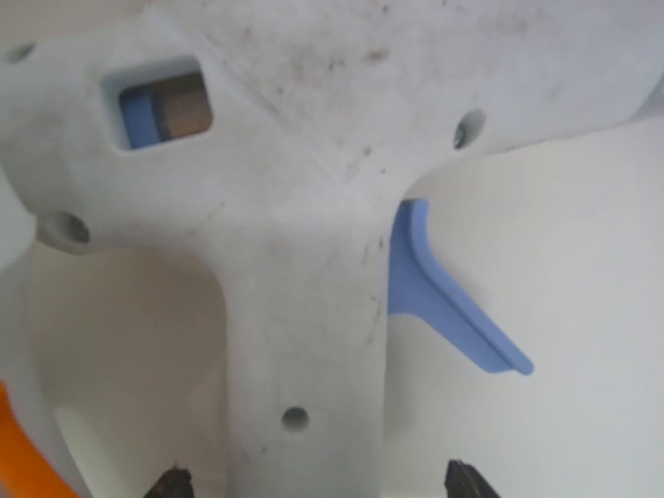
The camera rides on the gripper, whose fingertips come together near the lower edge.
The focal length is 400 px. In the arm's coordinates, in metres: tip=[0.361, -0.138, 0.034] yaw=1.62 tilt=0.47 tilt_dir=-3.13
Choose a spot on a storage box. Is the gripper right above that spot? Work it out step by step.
Storage box: pixel (587, 393)
Spot straight below the gripper: (308, 482)
Error right in the picture ≈ 0.075 m
Error up in the picture ≈ 0.014 m
Picture right, in the arm's axes = (cos(yaw), sin(yaw)) = (cos(1.62), sin(1.62)) = (-0.049, 0.999)
Picture up, in the arm's axes = (-sin(yaw), cos(yaw)) = (-0.999, -0.049)
Move = error right * picture right + error up * picture up = 0.075 * (-0.049, 0.999) + 0.014 * (-0.999, -0.049) = (-0.018, 0.074) m
New position = tip + move = (0.361, -0.138) + (-0.018, 0.074) = (0.343, -0.064) m
Distance to move = sqrt((-0.018)^2 + 0.074^2) = 0.076 m
Lined up (within 0.02 m)? 0.076 >= 0.02, so no
